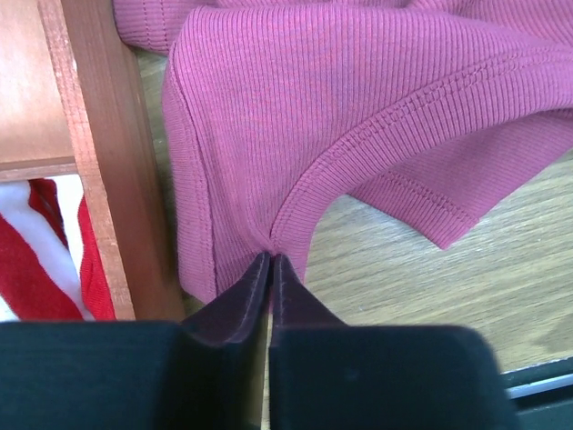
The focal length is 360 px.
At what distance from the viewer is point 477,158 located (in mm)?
144

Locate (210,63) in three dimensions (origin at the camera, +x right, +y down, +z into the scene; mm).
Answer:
(-25, -49, 116)

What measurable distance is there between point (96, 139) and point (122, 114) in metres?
0.023

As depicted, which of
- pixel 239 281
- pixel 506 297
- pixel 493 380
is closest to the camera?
pixel 493 380

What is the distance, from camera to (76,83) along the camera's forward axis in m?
0.102

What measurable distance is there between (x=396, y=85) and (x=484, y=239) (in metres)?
0.099

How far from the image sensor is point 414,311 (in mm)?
179

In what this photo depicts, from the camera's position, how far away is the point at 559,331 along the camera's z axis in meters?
0.184

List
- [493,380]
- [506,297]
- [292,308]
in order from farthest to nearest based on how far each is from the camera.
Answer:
[506,297], [292,308], [493,380]

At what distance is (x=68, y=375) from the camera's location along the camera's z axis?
3.1 cm

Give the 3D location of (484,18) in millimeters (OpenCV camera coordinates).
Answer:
(70, -70, 126)

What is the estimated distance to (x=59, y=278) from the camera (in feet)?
0.439

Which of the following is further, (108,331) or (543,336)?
(543,336)

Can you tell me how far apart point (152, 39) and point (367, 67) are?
80mm

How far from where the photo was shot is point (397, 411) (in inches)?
1.14

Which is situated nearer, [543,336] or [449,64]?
[449,64]

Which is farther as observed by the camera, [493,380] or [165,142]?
[165,142]

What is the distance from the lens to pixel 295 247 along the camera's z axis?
146 mm

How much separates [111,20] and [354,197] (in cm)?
11.7

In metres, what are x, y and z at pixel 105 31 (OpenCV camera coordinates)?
(-0.061, -0.062, 0.120)

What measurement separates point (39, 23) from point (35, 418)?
16.0 cm

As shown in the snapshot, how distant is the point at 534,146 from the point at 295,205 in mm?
98

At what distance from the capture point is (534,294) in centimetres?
17.7
